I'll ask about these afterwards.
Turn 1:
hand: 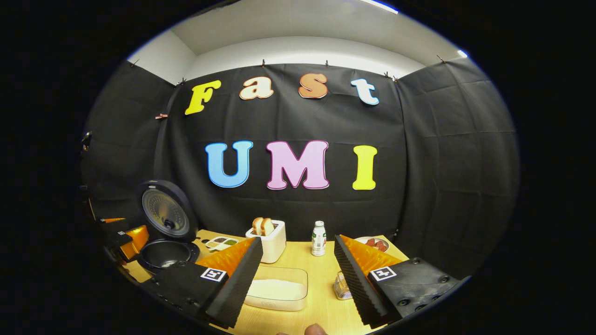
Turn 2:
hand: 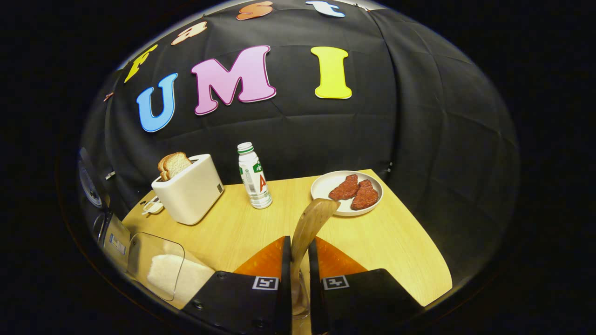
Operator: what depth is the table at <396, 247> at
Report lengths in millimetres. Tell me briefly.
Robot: 216 millimeters, roughly.
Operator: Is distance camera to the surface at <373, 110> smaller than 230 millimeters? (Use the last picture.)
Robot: no
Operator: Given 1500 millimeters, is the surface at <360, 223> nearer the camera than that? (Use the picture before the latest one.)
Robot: yes
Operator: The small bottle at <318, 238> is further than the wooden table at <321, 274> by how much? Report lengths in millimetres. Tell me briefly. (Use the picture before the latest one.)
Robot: Estimated 143 millimeters.
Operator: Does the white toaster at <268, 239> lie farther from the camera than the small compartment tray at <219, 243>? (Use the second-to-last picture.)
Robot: no
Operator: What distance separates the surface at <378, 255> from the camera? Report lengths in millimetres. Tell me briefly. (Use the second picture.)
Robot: Maybe 212 millimeters.
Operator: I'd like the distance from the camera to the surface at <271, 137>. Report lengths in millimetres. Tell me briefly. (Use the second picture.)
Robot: Somewhere near 574 millimeters.
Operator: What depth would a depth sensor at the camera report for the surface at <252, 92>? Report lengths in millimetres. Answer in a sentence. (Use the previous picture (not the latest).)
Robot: I'd say 873 millimeters.
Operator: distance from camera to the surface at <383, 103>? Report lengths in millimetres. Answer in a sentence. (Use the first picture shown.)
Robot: It's about 922 millimeters away.
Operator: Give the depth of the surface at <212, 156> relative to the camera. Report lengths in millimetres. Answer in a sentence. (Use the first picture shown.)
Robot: Its depth is about 826 millimeters.
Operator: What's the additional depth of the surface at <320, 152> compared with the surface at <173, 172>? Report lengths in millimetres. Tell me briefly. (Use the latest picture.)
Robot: Something like 325 millimeters.
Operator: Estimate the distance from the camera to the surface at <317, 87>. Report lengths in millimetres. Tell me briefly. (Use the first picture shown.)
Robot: Depth: 903 millimeters.
